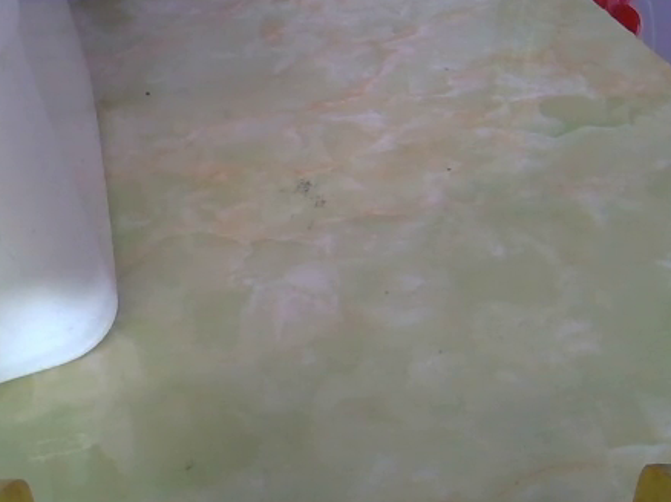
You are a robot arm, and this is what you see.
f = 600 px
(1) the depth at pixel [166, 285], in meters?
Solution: 0.209 m.
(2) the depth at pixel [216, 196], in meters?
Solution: 0.240 m.
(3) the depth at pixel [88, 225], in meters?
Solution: 0.167 m.
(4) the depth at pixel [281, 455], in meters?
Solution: 0.165 m.
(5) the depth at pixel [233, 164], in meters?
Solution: 0.254 m.
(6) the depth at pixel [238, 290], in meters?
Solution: 0.207 m.
